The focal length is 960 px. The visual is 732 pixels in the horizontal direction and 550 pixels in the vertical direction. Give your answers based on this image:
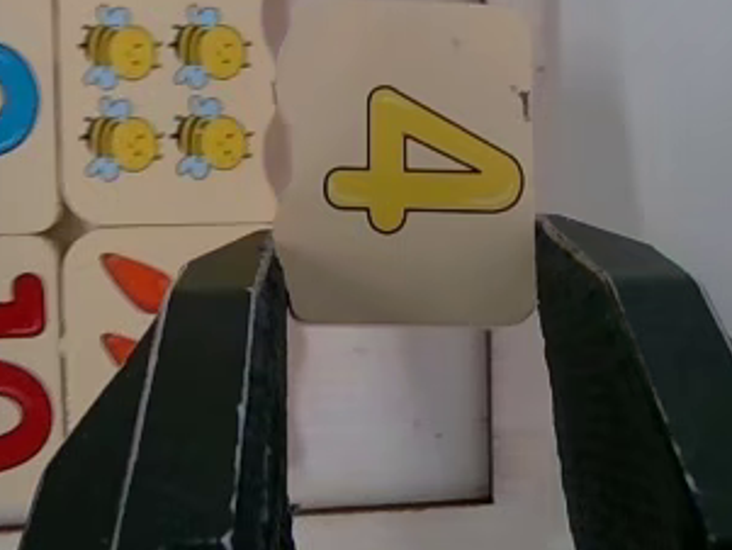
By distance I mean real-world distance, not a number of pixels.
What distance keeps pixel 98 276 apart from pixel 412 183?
4.9 cm

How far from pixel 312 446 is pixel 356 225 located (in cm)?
5.1

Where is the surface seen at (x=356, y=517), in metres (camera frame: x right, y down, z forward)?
(-0.002, 0.035, 0.140)

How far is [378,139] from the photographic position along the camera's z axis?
0.318ft

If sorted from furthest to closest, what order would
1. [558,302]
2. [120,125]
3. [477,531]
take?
[477,531] → [120,125] → [558,302]

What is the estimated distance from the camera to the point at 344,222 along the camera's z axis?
96mm

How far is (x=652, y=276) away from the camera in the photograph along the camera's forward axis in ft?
0.265

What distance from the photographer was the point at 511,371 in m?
0.138

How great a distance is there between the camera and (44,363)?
0.410ft

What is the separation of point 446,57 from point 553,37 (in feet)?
0.127

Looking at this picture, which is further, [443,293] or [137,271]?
[137,271]

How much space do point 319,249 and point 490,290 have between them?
18 millimetres

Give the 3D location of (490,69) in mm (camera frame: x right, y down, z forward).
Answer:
(13, -22, 99)

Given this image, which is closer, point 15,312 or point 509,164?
point 509,164

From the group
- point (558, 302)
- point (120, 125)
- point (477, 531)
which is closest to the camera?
point (558, 302)

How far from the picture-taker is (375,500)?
14.2 centimetres

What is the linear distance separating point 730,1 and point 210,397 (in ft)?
0.336

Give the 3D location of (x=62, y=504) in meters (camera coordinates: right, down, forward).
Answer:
(-0.021, 0.015, 0.064)

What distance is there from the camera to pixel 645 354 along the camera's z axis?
0.073 meters

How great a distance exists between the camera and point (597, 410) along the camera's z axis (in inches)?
3.25

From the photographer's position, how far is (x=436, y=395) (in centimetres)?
13.9

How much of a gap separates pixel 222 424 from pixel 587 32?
0.289 ft

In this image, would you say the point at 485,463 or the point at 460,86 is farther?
the point at 485,463
